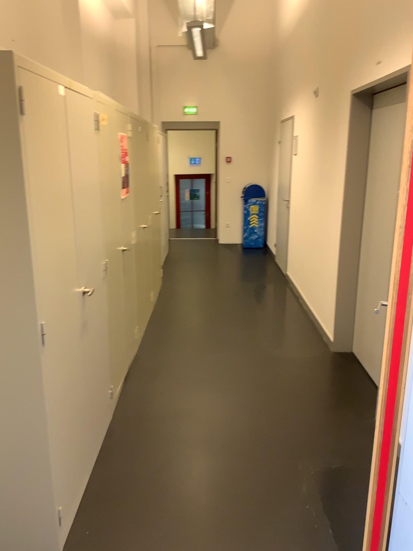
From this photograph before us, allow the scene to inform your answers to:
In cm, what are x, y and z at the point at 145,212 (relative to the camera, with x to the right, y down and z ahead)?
(-58, -61, 443)

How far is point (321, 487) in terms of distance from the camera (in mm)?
2270

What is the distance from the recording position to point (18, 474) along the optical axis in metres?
1.80

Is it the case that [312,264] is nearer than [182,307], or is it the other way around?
[312,264]

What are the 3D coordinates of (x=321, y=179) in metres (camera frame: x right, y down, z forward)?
(1.02, -0.85, 4.10)

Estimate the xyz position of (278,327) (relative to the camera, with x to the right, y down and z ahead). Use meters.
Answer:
(0.67, 0.48, 4.34)

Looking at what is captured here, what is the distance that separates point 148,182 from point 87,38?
4.72 feet

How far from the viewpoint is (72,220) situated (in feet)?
6.69

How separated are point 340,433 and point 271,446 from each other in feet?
1.46

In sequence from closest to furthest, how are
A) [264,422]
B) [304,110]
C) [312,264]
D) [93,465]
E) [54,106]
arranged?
1. [54,106]
2. [93,465]
3. [264,422]
4. [312,264]
5. [304,110]

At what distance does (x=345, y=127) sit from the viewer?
133 inches

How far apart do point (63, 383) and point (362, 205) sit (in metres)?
2.49

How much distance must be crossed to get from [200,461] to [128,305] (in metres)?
1.41

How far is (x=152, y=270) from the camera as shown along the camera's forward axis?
4.99 m

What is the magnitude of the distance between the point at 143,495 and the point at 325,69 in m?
3.58

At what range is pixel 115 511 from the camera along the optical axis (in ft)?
6.94

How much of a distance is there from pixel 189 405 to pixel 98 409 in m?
0.67

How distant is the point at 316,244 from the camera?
4.27 m

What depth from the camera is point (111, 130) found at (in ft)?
9.26

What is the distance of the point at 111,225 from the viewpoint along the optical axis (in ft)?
9.33

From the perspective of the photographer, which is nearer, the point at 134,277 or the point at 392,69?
the point at 392,69

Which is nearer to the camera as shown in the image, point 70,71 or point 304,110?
point 70,71

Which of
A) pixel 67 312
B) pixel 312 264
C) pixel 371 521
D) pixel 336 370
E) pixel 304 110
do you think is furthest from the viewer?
pixel 304 110
